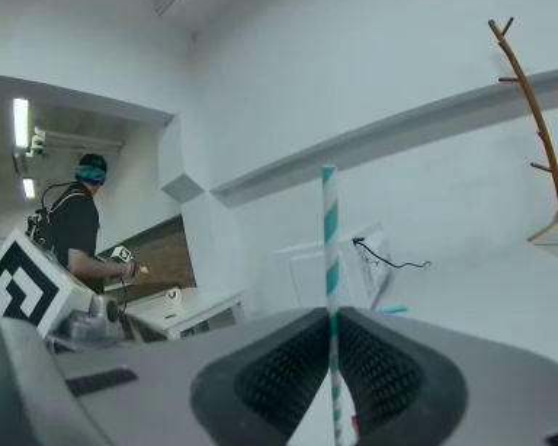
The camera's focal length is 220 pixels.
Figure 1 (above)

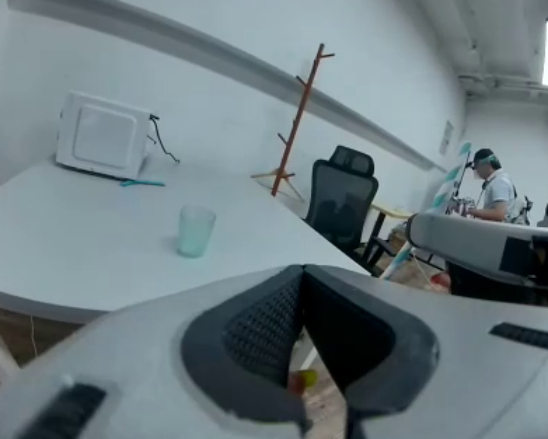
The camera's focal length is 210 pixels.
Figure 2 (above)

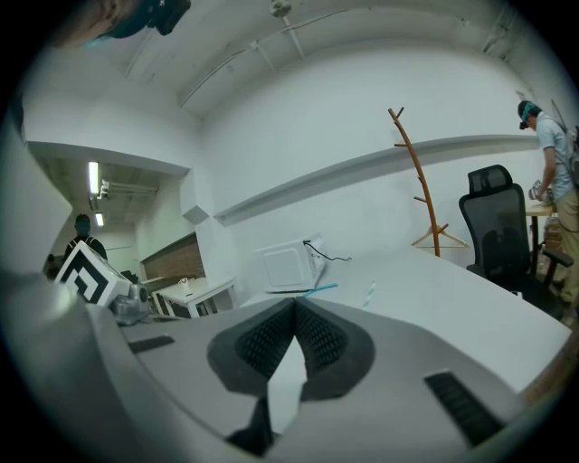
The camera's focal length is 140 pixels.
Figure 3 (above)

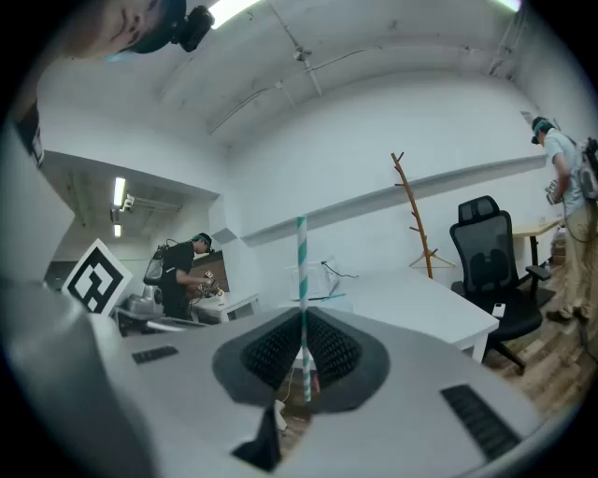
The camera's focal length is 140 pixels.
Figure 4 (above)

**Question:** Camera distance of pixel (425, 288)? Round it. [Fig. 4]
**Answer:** 22 inches.

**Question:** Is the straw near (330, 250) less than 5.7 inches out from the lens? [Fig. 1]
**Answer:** Yep.

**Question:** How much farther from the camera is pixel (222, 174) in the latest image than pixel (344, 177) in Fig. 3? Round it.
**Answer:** 32 inches.

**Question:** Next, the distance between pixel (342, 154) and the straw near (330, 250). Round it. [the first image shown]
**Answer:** 47 inches.

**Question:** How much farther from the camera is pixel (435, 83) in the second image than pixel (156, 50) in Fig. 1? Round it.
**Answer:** 16 inches.

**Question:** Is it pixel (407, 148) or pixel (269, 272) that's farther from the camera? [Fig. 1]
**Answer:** Pixel (269, 272).

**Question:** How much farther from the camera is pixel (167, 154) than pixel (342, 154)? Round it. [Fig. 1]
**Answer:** 21 inches.

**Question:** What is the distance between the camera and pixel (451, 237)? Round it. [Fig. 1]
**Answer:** 34 inches.

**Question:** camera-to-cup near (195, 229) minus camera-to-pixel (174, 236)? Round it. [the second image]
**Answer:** -3 inches.

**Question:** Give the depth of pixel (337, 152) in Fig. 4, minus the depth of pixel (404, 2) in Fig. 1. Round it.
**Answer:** 25 inches.

